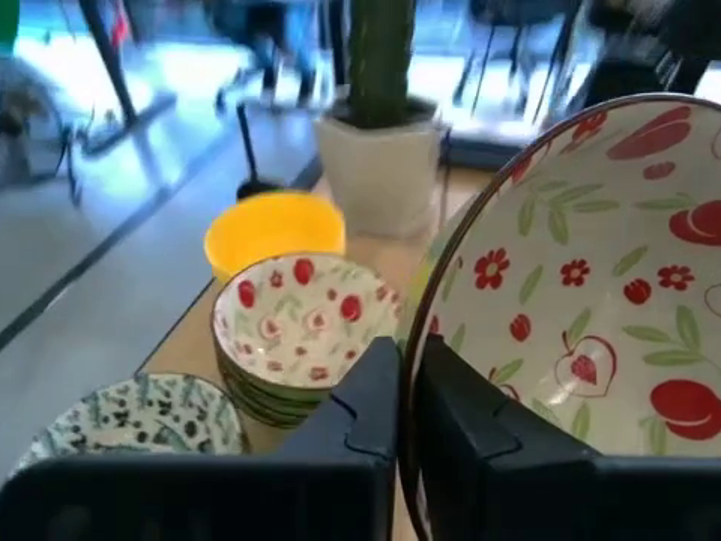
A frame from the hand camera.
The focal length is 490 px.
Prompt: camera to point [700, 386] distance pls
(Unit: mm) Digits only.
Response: 148

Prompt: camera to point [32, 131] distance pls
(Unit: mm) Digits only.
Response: 2354

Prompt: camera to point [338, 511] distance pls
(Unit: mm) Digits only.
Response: 34

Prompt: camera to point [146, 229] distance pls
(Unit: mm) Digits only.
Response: 2137

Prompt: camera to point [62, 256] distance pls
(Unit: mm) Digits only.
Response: 2002

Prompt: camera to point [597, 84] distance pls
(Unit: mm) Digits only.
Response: 580

